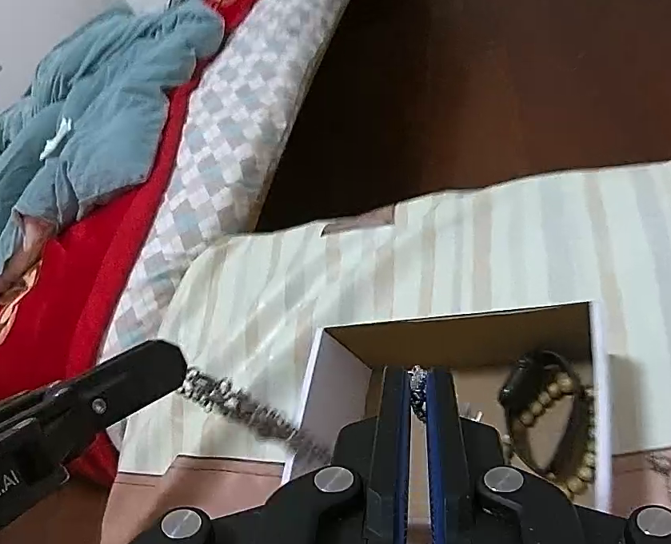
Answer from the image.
From the look of it, the point at <101, 381> is 14.9 cm from the camera.
Seen from the camera, of the point at <553, 8> and the point at <19, 164> the further one is the point at <553, 8>.
From the look of it, the point at <360, 354> is 34.6 cm from the camera.
From the viewpoint of this photo, the point at <536, 61> is 118.5 cm away.
The point at <536, 61> lies at a distance from the point at <360, 354> of about 117.6 cm.
The point at <101, 381> and the point at <19, 164> are 106.1 cm apart.
The estimated distance from the point at <268, 313> to the point at <373, 435> is 37.5 cm.
